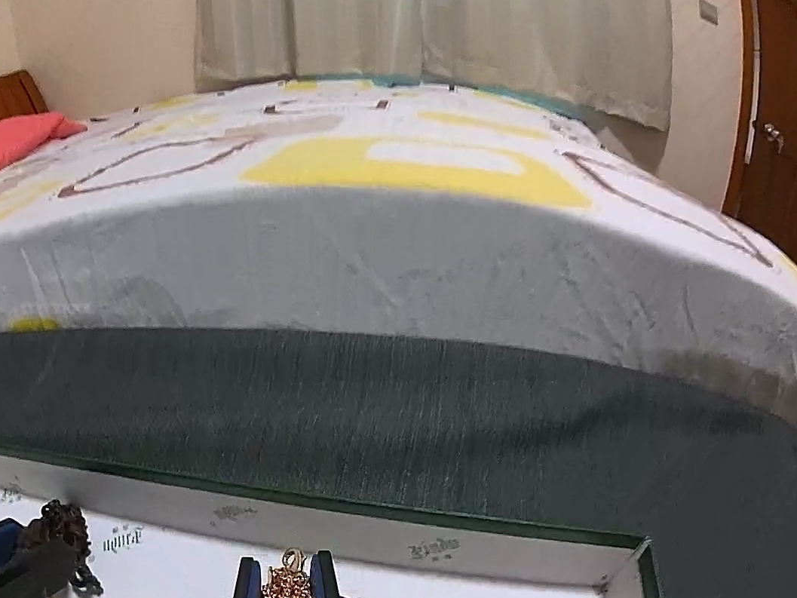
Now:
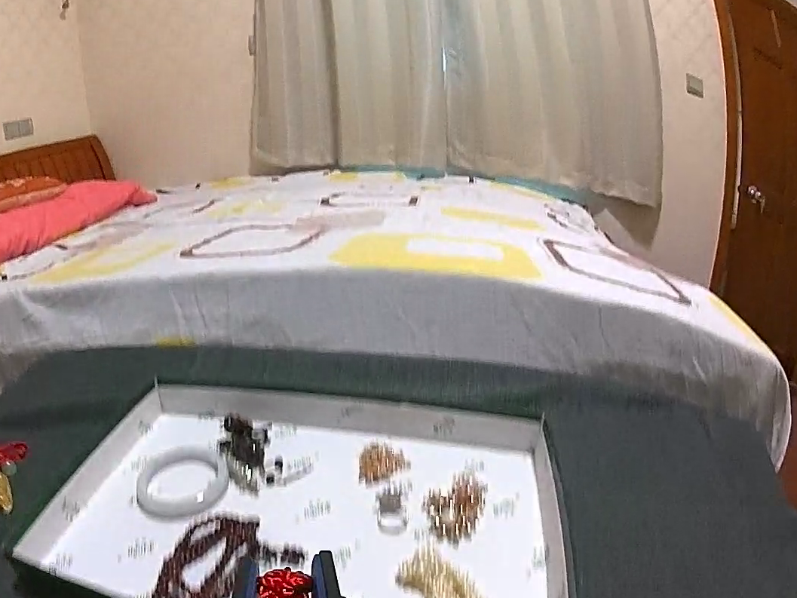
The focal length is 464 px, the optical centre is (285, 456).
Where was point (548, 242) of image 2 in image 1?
[571, 156]
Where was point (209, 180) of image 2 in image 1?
[150, 102]
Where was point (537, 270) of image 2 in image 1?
[581, 195]
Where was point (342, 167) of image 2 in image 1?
[300, 76]
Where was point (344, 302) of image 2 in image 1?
[261, 245]
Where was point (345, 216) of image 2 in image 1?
[289, 123]
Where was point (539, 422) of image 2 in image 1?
[631, 550]
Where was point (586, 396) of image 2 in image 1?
[663, 416]
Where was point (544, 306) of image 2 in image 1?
[601, 257]
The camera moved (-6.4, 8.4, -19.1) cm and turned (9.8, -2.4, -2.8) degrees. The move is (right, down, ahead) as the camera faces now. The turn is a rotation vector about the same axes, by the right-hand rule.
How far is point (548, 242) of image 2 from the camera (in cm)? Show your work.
Match in image 1: (571, 156)
Lens distortion: too large to triangulate
Depth ≈ 60.5 cm
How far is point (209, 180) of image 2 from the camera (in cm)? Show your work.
Match in image 1: (150, 102)
Lens distortion: too large to triangulate
Depth ≈ 180.2 cm
